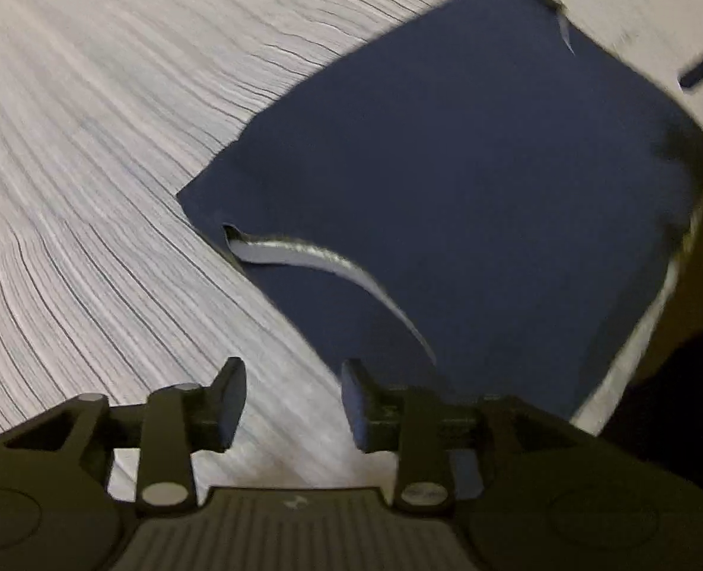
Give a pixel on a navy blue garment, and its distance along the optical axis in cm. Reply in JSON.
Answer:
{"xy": [470, 166], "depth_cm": 33.4}

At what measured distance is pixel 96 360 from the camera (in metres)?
0.28

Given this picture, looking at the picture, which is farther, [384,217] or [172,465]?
[384,217]

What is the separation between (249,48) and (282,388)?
0.31m

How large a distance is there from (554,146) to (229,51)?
31.0 centimetres

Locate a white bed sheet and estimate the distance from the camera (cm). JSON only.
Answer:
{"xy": [66, 149], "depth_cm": 33.3}

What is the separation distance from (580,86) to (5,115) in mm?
599

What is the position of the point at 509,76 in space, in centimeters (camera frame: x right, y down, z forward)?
(15.2, -19.2, 36.4)

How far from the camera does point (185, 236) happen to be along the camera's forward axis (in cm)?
31.4

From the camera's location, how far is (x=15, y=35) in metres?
0.38

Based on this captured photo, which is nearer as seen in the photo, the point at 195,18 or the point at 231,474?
the point at 231,474

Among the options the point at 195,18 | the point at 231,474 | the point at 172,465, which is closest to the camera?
the point at 172,465

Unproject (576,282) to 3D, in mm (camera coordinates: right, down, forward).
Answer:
(176, -2, 315)

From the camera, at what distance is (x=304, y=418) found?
0.29m

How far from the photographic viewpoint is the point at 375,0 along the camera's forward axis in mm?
398

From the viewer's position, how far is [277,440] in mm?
280

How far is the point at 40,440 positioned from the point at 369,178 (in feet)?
0.95

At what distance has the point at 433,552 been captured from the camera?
5.4cm

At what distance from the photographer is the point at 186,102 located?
0.35 meters
